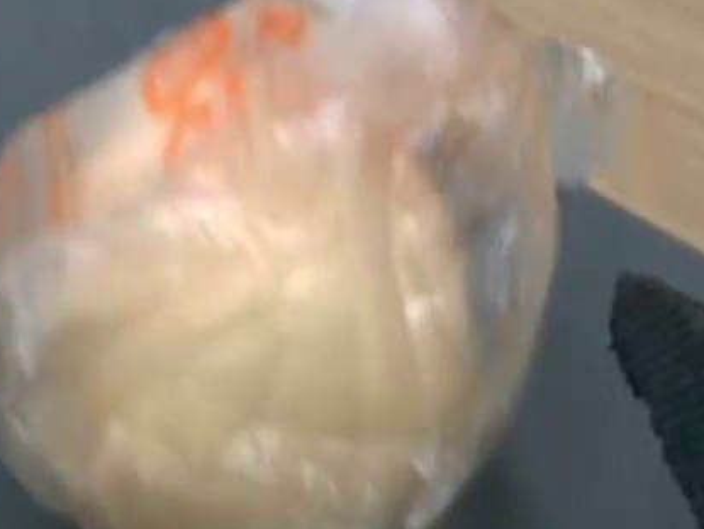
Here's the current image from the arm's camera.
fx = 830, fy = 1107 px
distance camera to the surface at (50, 355) (m):
0.105
point-to-point distance the surface at (262, 256)–the surface at (36, 258) (m):
0.031
depth at the surface at (36, 258) (m):
0.107
the surface at (358, 141) distance from viewpoint (m):
0.116
depth to the surface at (89, 399) (m):
0.105
the surface at (387, 87) camera range (m):
0.121
sensor-to-surface at (221, 119) distance (m):
0.115
the surface at (262, 256) z distance from camera (m):
0.107
